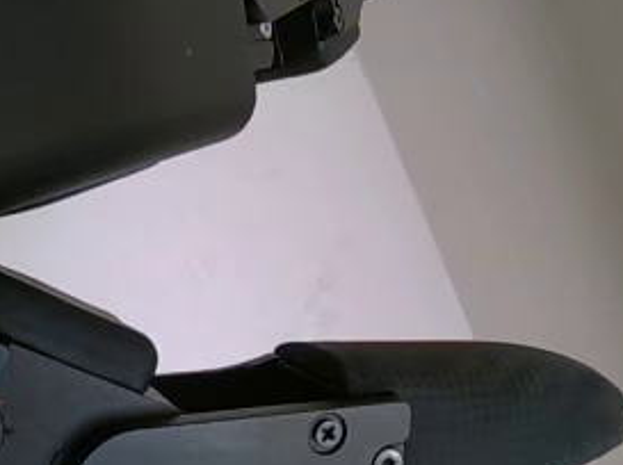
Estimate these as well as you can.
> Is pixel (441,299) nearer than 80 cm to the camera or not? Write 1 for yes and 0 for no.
1
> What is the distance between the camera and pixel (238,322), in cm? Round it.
Roughly 32 cm
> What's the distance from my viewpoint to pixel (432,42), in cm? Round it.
Roughly 54 cm
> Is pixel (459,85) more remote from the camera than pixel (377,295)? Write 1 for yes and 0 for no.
1
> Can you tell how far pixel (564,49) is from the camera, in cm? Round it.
Roughly 54 cm
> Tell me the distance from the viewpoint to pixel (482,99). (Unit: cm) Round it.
Roughly 55 cm
